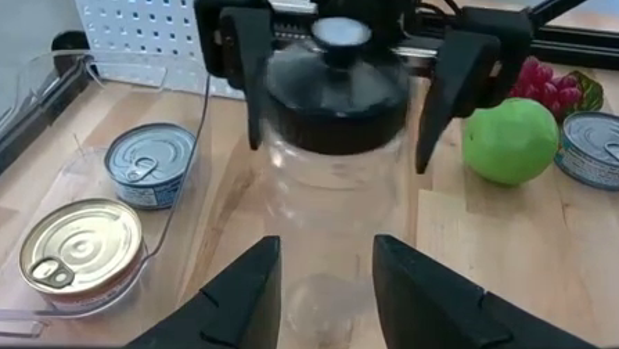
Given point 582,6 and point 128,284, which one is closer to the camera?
point 128,284

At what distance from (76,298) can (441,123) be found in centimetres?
25.8

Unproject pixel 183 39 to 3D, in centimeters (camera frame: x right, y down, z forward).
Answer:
(-13.9, -14.9, 48.6)

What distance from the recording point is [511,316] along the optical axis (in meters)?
0.067

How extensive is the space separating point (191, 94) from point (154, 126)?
0.373 ft

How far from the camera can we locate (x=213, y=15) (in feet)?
0.826

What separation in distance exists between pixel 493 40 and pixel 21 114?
1.542 ft

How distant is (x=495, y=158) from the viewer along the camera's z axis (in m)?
0.407

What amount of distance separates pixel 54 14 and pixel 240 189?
275.7 cm

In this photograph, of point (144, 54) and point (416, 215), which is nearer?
point (416, 215)

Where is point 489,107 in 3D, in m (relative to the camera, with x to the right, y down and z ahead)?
(0.109, -0.041, 0.276)

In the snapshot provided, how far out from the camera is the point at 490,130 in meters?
0.407

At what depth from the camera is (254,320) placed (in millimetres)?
67

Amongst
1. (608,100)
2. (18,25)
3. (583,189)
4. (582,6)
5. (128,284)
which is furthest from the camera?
(18,25)

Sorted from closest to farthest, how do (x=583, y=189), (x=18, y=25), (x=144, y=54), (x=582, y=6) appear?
(x=583, y=189) → (x=144, y=54) → (x=582, y=6) → (x=18, y=25)

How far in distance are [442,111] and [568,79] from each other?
36.4cm

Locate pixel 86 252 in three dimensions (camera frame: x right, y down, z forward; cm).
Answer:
(-16.1, 5.6, 31.5)

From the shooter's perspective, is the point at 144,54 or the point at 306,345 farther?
the point at 144,54

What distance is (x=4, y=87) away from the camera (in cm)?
201.5

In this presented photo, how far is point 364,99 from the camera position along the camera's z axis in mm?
185

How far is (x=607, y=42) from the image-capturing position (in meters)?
0.627

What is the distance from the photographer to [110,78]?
544 millimetres

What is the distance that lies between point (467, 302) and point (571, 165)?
44.6cm
